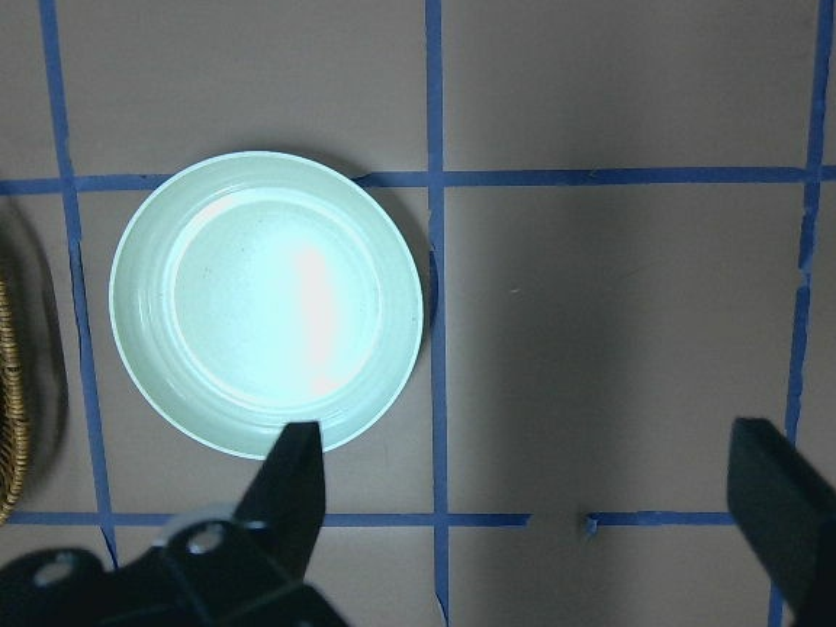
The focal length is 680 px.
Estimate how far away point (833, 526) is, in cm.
10.7
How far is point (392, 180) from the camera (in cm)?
43.1
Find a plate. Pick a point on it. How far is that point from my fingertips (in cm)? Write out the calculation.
Where the fingertips would meet: pixel (524, 440), depth ≈ 15.9 cm
Plate: pixel (266, 292), depth ≈ 44.0 cm
Ahead = object depth - fingertip depth = 44.0 - 15.9 = 28.1 cm
Right of the fingertips ≈ -14.7 cm
Down from the fingertips ≈ -2.8 cm
Distance = √(ahead² + right² + down²) = √(28.1² + (-14.7)² + (-2.8)²) = 31.8 cm
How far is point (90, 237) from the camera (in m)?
0.441
